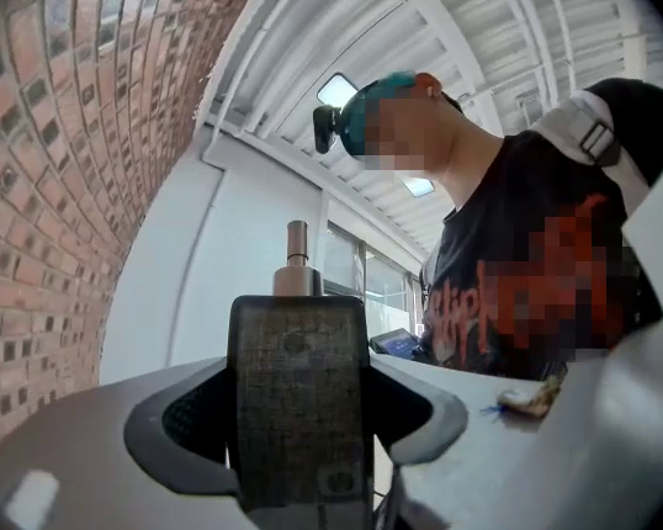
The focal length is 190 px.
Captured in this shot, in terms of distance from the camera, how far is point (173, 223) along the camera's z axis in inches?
36.64

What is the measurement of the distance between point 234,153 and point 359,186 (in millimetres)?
1415

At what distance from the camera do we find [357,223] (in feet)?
7.79

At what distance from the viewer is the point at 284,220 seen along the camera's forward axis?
5.014 ft

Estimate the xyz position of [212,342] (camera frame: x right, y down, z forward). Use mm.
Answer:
(-707, 469, 946)

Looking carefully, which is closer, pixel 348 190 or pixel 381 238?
pixel 348 190

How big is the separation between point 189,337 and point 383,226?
240.2 centimetres

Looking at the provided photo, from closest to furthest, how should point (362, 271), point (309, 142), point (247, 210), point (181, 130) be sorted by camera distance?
point (181, 130) → point (247, 210) → point (309, 142) → point (362, 271)

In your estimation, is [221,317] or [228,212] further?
[228,212]

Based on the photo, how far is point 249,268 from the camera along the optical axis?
122.8 centimetres

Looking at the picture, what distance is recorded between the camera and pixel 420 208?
7.805ft

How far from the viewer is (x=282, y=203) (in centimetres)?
156.1

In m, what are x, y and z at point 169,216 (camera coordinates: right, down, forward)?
(-1.024, -0.312, 0.918)

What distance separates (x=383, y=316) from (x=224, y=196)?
2.54 m

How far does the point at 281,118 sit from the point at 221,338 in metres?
1.84

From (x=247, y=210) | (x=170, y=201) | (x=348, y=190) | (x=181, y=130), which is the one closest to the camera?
(x=181, y=130)

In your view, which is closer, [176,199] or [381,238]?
[176,199]

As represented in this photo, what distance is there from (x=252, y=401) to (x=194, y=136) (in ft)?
5.85

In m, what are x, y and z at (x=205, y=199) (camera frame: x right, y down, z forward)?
(-0.885, -0.470, 1.106)

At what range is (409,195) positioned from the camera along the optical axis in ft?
7.16

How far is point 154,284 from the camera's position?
79.9cm

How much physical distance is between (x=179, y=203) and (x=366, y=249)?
2.36m

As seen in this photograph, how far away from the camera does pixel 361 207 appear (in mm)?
2189
